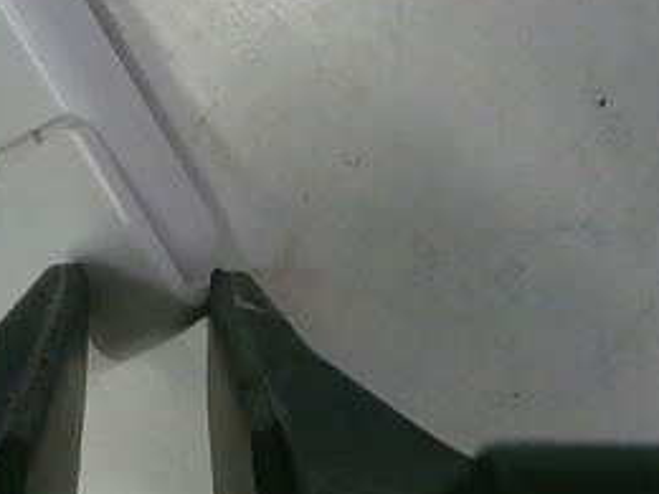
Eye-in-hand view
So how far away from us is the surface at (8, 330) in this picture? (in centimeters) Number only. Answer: 11
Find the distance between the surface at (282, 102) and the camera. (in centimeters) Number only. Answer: 15
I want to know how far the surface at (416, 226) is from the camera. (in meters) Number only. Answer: 0.15
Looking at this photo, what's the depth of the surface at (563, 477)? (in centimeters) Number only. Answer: 4
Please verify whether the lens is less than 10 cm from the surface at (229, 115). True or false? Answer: false
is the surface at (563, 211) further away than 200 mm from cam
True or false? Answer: false
